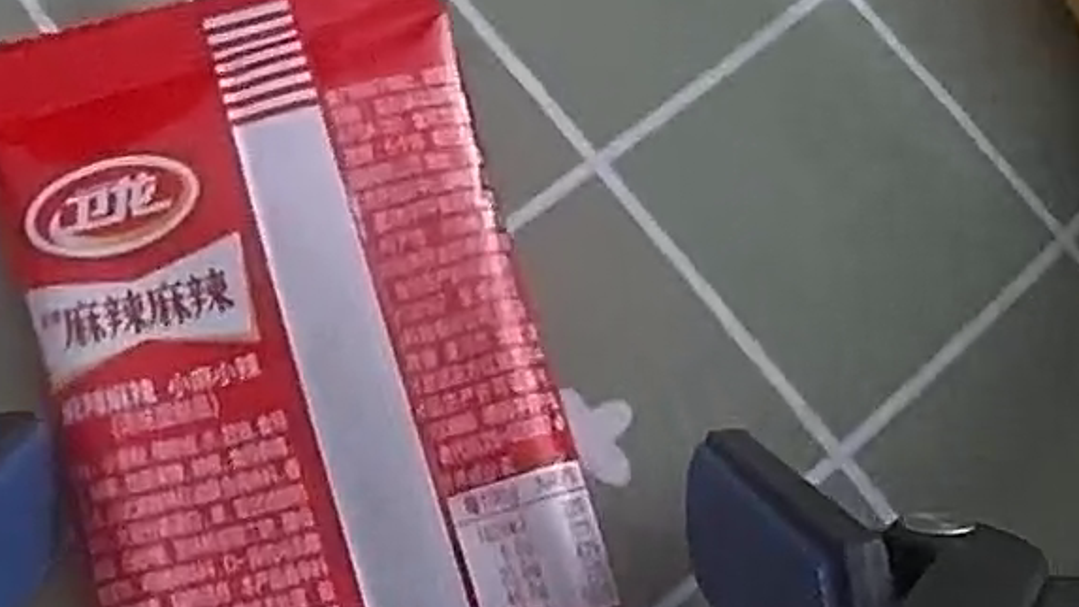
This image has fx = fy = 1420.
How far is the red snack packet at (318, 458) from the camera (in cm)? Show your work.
Physical size: about 5.6 cm
Opposite edges: (82, 520), (558, 396)
Size in the image = sqrt((558 - 82)^2 + (520 - 396)^2) = 492 px
Depth = focal length * physical size / size in the image = 1420 * 5.6 / 492 = 16.2 cm
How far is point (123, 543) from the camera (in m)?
0.150
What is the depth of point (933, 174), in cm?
18.6
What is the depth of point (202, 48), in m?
0.174
